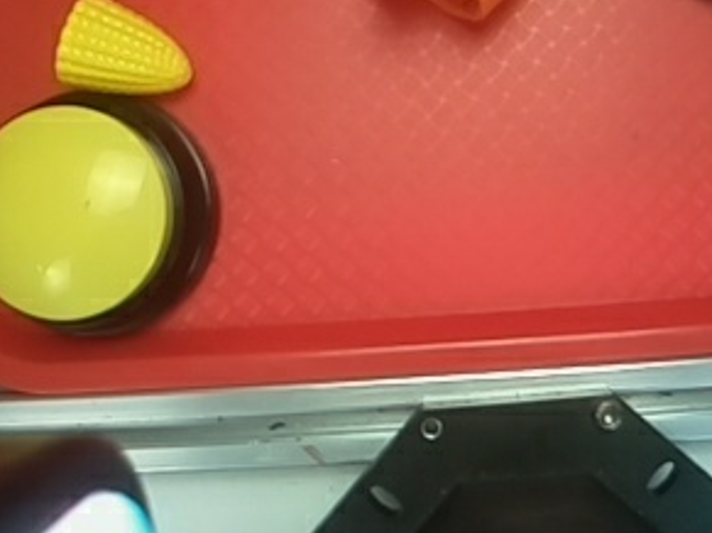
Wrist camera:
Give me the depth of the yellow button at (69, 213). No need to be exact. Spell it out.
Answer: ten inches
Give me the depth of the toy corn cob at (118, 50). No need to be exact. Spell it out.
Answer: eleven inches
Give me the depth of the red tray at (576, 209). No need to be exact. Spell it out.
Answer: eleven inches
